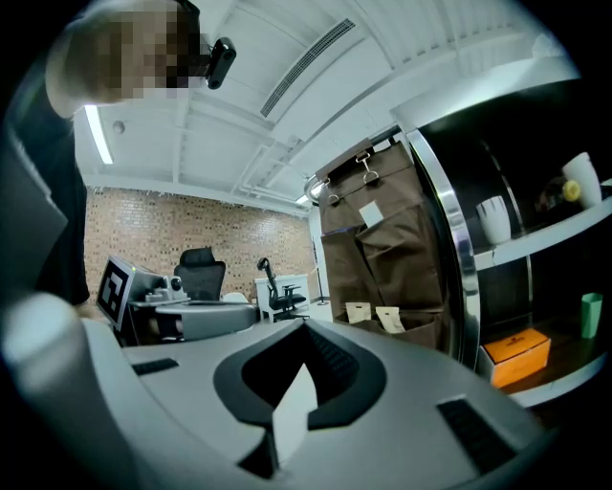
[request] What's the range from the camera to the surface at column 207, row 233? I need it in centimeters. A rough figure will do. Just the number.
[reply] 259
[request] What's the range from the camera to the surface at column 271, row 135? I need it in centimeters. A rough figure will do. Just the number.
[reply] 171
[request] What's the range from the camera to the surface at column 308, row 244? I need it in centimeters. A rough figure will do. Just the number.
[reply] 415
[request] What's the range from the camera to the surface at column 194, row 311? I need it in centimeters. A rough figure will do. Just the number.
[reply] 11
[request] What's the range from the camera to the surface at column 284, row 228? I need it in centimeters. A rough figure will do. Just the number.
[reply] 380
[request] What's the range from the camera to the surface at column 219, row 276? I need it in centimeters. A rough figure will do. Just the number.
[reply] 117
